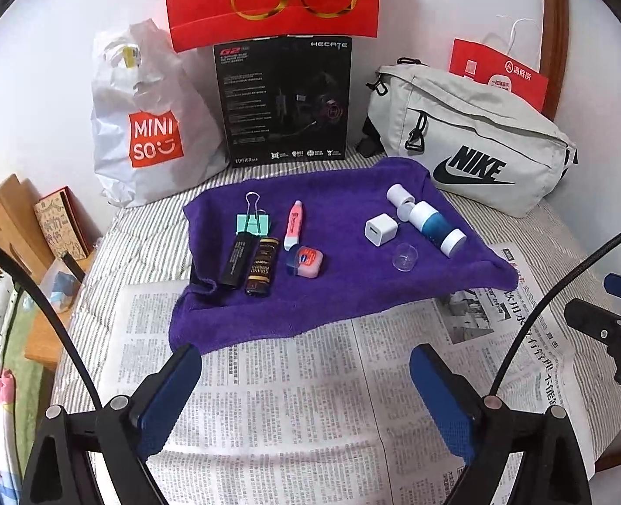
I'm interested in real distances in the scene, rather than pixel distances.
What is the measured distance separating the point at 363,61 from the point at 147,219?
48.1cm

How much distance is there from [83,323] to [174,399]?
299 mm

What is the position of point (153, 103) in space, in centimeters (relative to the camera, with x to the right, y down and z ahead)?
(-20.1, -19.8, 26.6)

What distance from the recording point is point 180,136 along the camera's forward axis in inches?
12.86

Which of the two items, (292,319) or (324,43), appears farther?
(324,43)

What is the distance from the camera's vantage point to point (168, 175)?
37.2 centimetres

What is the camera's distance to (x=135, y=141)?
31.2 cm

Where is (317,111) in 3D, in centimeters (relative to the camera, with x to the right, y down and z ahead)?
(1.2, -23.7, 40.5)

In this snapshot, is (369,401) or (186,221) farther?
(186,221)

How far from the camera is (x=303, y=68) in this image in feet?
1.139

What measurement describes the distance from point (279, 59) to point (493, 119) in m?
0.348

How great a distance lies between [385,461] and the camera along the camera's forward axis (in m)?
0.158

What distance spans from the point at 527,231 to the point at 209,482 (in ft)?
1.824

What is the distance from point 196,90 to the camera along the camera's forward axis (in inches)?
12.88

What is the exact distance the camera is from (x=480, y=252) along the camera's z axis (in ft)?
0.897

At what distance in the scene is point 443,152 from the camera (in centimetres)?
36.7

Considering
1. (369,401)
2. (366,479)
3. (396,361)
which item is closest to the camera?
(366,479)

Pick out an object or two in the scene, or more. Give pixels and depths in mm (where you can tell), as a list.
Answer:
- purple towel [345, 287]
- green binder clip [254, 221]: 331 mm
- newspaper [293, 405]: 199 mm
- white charger cube [381, 230]: 303 mm
